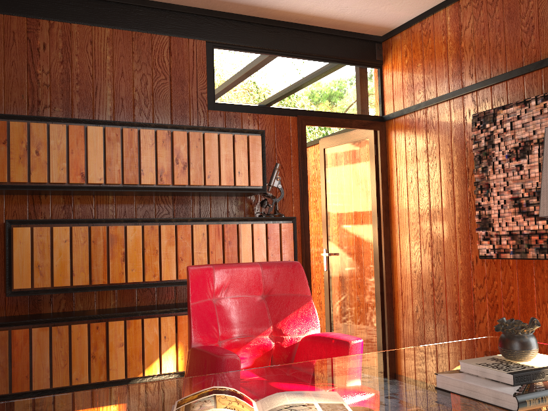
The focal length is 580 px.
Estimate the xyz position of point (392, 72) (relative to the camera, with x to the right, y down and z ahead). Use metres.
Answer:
(0.88, -0.99, 4.32)

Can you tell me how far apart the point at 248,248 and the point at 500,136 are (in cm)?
160

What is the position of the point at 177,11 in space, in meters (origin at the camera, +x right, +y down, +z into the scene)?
(-0.62, -1.24, 3.75)

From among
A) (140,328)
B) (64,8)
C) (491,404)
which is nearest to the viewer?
(491,404)

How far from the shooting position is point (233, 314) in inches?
104

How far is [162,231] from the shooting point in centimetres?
330

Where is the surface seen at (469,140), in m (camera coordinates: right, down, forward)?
(1.21, -0.40, 3.59)

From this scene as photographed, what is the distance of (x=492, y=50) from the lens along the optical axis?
11.2 feet

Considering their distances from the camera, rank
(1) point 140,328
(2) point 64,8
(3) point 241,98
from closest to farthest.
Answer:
(1) point 140,328 → (2) point 64,8 → (3) point 241,98

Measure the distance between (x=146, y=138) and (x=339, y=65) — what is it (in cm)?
169

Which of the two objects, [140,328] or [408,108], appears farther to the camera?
[408,108]

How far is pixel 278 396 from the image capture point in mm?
1453

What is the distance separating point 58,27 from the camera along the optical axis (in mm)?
3449

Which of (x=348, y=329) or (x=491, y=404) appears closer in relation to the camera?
(x=491, y=404)

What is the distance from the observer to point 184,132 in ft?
11.1

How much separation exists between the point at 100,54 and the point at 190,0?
658mm

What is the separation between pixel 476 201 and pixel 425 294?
837 mm

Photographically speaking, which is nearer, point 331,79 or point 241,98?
point 241,98

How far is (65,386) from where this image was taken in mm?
3053

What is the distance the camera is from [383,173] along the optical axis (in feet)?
14.3

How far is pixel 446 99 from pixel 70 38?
7.71 feet

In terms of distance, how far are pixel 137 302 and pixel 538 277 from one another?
2296 mm

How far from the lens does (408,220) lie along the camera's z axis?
4138 mm
